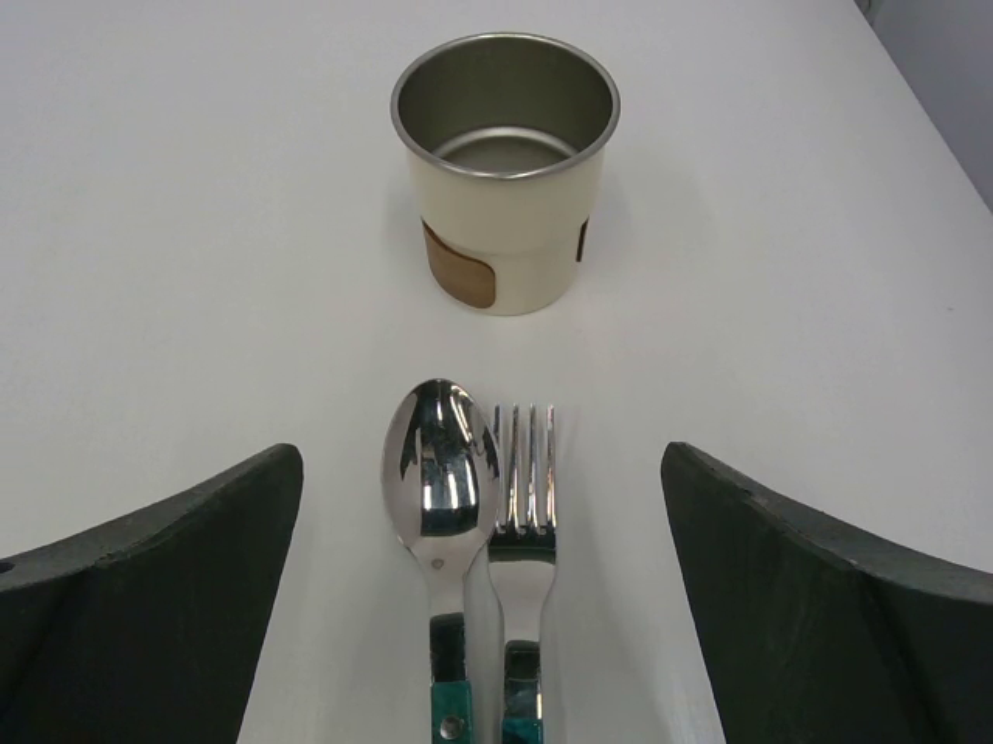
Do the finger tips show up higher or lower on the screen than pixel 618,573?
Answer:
higher
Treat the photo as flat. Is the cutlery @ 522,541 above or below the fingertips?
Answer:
below
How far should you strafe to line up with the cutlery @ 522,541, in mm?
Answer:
right: 13
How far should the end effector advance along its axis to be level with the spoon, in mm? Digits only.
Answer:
36
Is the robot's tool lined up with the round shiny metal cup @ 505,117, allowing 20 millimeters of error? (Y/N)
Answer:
Y
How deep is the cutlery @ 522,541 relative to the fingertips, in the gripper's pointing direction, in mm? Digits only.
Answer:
12
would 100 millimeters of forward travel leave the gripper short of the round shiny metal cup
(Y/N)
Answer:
Y
